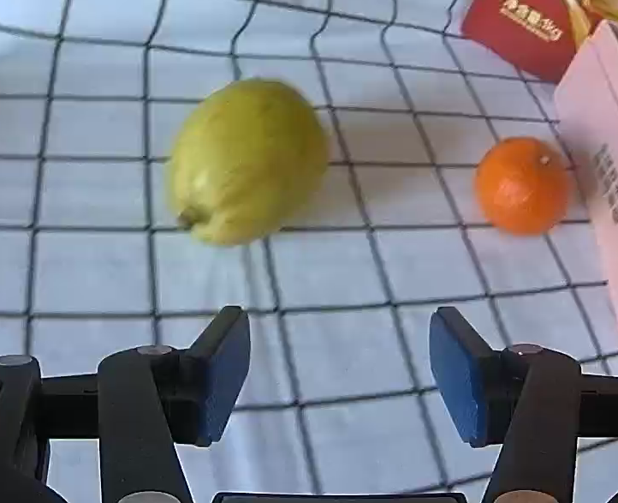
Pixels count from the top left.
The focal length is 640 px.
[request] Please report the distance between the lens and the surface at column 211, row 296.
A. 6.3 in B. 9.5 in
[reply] B
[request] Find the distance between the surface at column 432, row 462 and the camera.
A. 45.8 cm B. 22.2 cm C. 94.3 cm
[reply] B
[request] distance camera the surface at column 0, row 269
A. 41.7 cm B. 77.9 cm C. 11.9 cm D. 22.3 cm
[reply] D
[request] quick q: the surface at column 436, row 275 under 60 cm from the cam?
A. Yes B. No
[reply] A
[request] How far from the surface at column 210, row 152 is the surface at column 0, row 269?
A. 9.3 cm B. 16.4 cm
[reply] A
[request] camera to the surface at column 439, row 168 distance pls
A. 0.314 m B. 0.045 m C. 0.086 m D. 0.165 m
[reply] A
